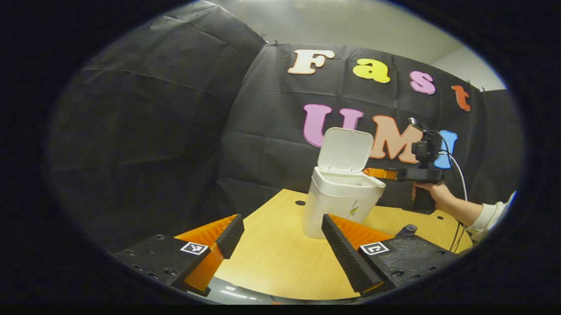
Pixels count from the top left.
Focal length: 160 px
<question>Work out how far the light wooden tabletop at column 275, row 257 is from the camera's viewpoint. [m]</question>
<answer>about 0.371 meters</answer>
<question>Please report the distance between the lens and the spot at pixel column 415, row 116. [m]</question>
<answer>about 0.602 meters</answer>
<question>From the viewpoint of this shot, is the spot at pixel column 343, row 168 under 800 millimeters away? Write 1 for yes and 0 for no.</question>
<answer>1</answer>
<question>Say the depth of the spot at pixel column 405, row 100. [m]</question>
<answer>about 0.612 meters</answer>
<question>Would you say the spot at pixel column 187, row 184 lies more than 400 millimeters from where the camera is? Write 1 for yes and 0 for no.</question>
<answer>1</answer>
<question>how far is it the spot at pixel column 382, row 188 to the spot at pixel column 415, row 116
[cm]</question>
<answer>about 59.8 centimeters</answer>
